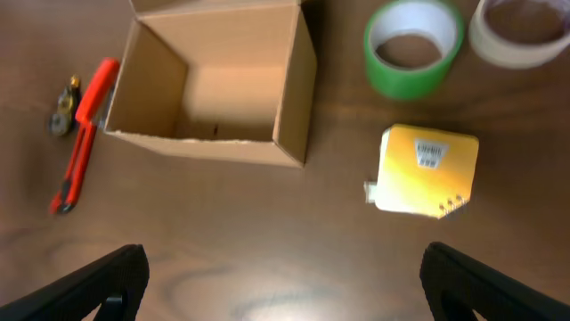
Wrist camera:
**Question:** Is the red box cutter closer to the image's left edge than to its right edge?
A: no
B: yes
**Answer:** B: yes

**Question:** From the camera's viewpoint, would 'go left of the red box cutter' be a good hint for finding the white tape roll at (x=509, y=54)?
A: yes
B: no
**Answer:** B: no

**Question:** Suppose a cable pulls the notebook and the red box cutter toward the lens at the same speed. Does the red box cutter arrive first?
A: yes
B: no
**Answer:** B: no

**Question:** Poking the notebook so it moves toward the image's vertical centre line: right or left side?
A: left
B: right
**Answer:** B: right

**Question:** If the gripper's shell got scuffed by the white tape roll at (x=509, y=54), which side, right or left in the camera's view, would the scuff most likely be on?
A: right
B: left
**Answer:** A: right

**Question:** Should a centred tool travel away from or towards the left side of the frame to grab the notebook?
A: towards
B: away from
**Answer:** B: away from

